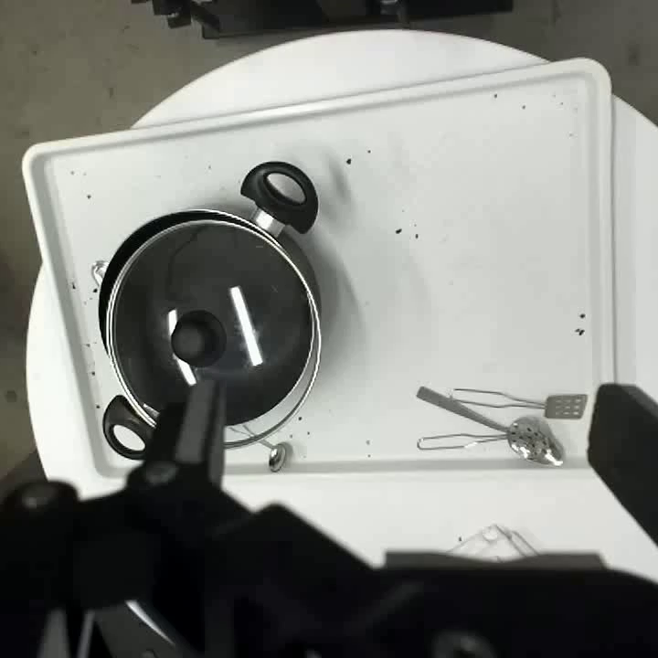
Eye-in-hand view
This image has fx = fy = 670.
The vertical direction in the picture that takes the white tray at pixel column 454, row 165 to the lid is down.
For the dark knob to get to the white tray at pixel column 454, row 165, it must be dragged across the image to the right.
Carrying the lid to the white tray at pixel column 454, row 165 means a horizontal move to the right in the frame.
